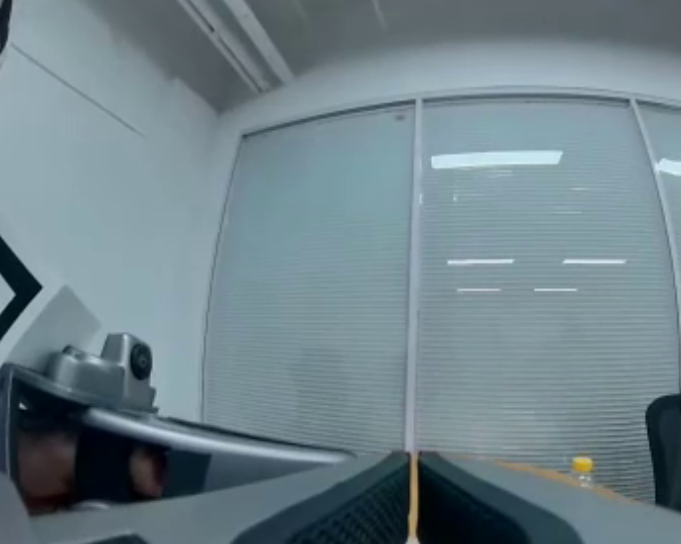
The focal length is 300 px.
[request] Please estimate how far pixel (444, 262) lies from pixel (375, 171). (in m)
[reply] Roughly 0.55 meters.
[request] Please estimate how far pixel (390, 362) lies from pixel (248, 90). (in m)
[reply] Roughly 1.99 meters.
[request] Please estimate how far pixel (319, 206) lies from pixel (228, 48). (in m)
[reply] Roughly 1.12 meters.
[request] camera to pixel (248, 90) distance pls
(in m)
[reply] Looks like 1.94 meters.
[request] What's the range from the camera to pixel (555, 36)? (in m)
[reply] Close to 1.17 meters.
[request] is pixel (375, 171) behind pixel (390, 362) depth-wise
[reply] yep
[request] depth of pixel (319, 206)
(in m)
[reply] Pixel (319, 206) sits about 1.43 meters away.
